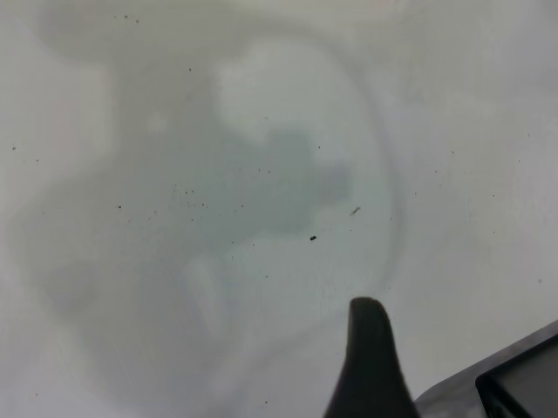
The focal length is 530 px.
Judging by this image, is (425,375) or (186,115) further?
(425,375)

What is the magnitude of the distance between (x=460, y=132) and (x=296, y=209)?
0.342 feet

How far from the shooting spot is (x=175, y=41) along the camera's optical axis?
0.859 feet

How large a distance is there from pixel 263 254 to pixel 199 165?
0.207ft

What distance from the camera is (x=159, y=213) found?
284 mm

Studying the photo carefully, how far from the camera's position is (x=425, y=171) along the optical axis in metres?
0.310

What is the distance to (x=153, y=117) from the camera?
0.270m

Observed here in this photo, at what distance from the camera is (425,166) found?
309mm

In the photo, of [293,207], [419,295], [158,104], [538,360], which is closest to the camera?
[158,104]

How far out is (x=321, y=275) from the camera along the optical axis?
31.4cm

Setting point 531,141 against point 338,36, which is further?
point 531,141

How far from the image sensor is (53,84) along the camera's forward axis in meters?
0.256

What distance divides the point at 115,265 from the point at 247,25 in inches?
5.59

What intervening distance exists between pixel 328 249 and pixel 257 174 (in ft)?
0.203

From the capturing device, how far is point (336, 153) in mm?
295

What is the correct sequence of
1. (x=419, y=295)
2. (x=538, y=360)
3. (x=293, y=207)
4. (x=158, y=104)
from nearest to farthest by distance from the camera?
1. (x=158, y=104)
2. (x=293, y=207)
3. (x=419, y=295)
4. (x=538, y=360)

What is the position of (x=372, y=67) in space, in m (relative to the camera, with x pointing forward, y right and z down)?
(0.286, 0.047, -0.079)

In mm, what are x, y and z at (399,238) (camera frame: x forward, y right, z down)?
(319, 68, 14)

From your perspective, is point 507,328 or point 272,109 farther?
point 507,328

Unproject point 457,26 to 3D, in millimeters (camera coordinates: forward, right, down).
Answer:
(290, 93, -102)

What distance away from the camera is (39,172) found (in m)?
0.265

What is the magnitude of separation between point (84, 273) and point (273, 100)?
13.5 centimetres

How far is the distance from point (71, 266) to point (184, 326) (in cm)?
7.0
